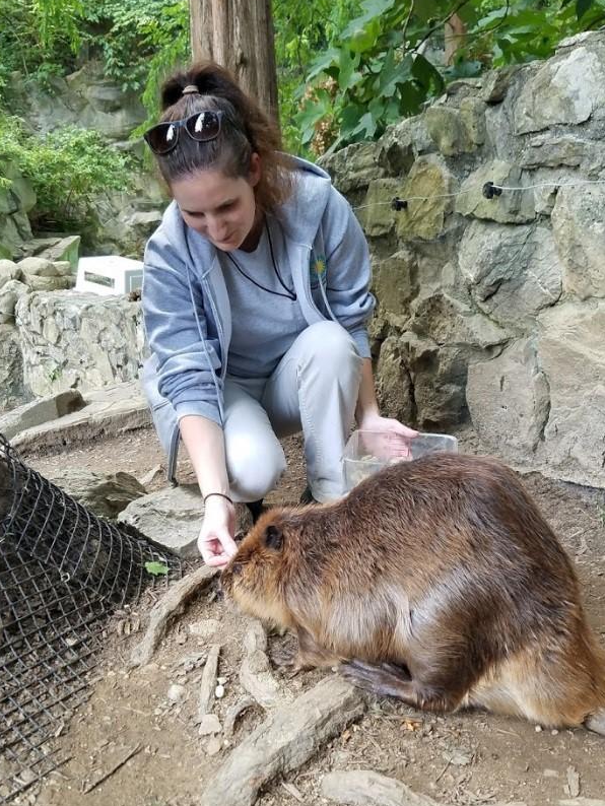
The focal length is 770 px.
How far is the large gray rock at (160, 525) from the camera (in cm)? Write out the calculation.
Opposite edges: (117, 519), (202, 519)
Real span: about 25.9 cm
Span in the image = 202 - 117 = 85 px
Distance from the camera = focal length * real span / span in the image = 770 * 25.9 / 85 = 234.6 cm
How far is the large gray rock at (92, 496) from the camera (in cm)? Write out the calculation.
Opposite edges: (54, 485), (143, 486)
Real span: about 30.1 cm
Span in the image = sqrt((143 - 54)^2 + (486 - 485)^2) = 89 px
Distance from the camera = focal length * real span / span in the image = 770 * 30.1 / 89 = 260.4 cm
